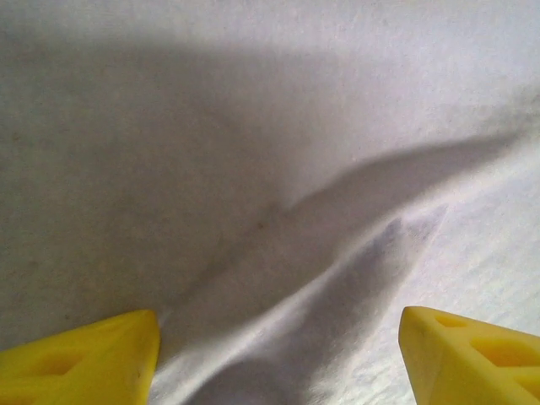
lens-to-point (132, 24) distance	8.6 cm.
camera depth of point (83, 183)	8.5 cm.
real distance point (15, 377) to point (518, 148)	19.9 cm.
distance camera to point (266, 327)	10.8 cm.
shallower of point (478, 55) and point (15, 377)	Point (15, 377).
